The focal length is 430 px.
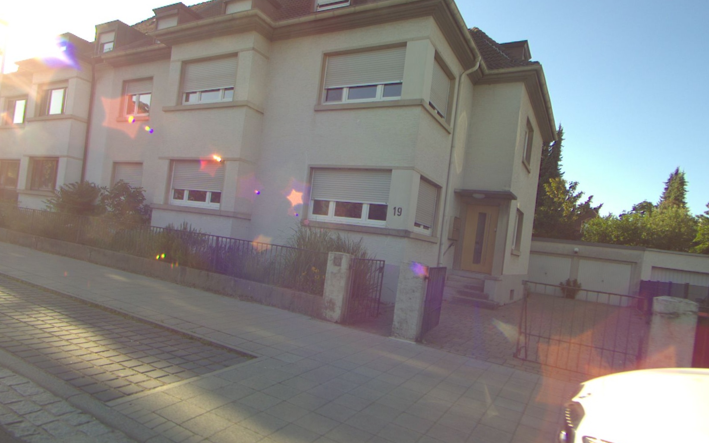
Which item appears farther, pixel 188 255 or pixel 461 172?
pixel 461 172

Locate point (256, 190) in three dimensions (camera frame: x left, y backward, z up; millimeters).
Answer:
(2871, -12424, 864)

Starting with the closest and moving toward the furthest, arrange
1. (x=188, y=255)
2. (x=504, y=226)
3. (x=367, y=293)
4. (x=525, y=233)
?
(x=367, y=293)
(x=188, y=255)
(x=504, y=226)
(x=525, y=233)

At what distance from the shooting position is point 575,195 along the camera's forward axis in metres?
35.8

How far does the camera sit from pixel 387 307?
30.6 feet

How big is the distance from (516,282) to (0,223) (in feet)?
60.1

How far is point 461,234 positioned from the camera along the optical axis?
1386 centimetres

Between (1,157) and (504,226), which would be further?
(1,157)

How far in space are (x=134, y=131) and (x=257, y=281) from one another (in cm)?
995

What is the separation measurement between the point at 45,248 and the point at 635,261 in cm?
2413

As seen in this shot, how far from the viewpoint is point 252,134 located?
40.2ft

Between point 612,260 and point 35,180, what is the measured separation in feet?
87.9

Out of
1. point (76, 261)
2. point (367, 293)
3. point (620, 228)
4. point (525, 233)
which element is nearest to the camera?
point (367, 293)

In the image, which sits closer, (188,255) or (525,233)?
(188,255)

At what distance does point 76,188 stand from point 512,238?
16.5m

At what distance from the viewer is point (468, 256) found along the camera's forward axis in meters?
13.9

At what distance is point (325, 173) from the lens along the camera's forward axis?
453 inches

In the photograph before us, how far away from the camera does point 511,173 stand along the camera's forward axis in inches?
523

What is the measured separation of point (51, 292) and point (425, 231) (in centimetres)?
868

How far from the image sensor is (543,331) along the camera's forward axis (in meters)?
9.63

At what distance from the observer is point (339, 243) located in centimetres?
884

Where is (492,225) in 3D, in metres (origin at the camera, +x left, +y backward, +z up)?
(-4.35, -13.64, -0.14)

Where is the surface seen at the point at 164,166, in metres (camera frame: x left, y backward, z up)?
(6.04, -13.40, 1.67)
